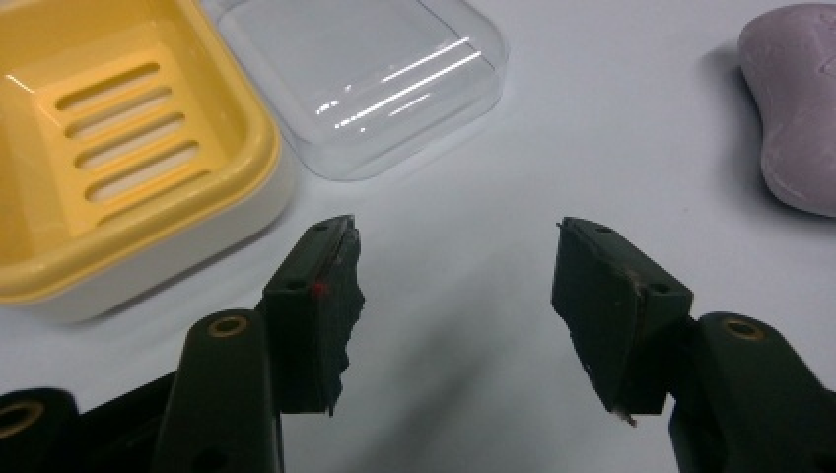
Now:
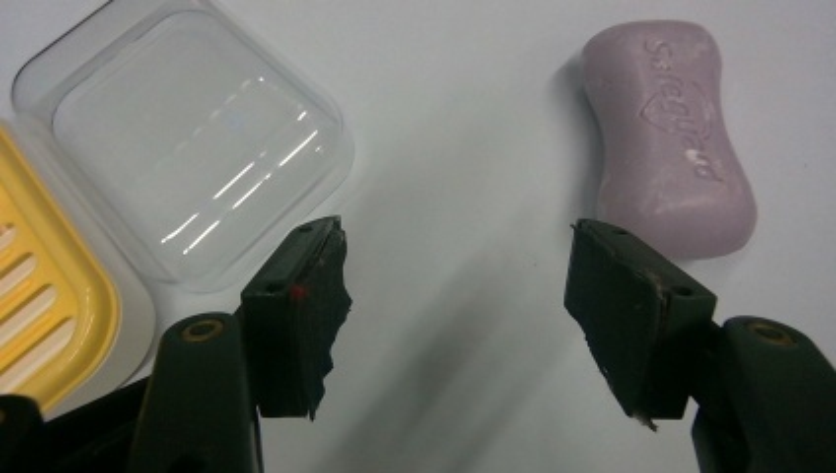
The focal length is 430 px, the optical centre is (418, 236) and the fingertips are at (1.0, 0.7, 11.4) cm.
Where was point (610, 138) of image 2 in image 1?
[778, 96]
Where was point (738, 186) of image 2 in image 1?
out of view
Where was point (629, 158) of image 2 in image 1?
[808, 107]
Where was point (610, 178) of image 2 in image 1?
[781, 127]
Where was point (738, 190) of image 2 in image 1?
out of view
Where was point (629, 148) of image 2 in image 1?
[808, 99]
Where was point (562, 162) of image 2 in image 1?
[711, 128]
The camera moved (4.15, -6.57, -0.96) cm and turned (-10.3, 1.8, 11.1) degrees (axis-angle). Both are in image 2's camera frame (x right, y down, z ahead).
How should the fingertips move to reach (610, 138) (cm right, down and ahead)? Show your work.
Match in image 1: (778, 96)
Lens distortion: small
Corrected for the turn = (778, 96) rotated by (10.3, -1.8, -11.1) degrees = (745, -63)
Shift in y = -63 - 138 = -201 px
Pixels from centre = -63 - 236 = -299 px
Depth = (focal length · move down - pixels from centre · move ahead) / shift = (430 · (-6.57) - (-299) · (-0.96)) / (-201) = (-2825.1 - 287.04) / (-201) = -3112.14 / (-201) = 15.5 cm
Right of the camera = (x - centre x) · depth / focal length = (610 - 418) · 15.5 / 430 = 6.9 cm
Down from the camera = (y - centre y) · depth / focal length = (138 - 236) · 15.5 / 430 = -3.5 cm
Offset = (right, down, depth) - fingertips = (6.9, -3.5, 15.5) - (1.0, 0.7, 11.4) = (5.9, -4.2, 4.1) cm
Between the fingers? no
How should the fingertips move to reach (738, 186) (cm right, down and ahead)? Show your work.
Match in image 1: out of view, so can't triangulate
Depth ≈ 13.5 cm
Right of the camera ≈ 10.2 cm
Down from the camera ≈ -1.6 cm
Offset = (right, down, depth) - fingertips = (10.2, -1.6, 13.5) - (1.0, 0.7, 11.4) = (9.2, -2.3, 2.1) cm
Between the fingers? no
